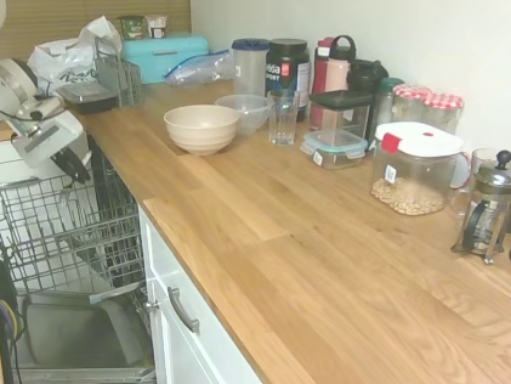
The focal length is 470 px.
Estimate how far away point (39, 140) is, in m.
1.146
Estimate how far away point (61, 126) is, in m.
1.100
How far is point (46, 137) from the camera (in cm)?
113.3
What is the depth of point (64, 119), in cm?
109.5
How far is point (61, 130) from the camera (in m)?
1.108
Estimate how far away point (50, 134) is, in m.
1.123
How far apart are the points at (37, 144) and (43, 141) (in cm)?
2.2
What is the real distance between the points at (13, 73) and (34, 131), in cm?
16.2
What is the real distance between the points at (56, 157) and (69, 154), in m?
0.035
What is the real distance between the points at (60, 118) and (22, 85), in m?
0.111
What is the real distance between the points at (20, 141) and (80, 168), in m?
0.158
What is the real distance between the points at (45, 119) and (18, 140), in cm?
12.5
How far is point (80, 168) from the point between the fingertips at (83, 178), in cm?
2.8
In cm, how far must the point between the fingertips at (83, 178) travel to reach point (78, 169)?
3.1
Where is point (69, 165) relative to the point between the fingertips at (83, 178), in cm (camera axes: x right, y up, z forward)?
-2.4, 2.8, -3.0
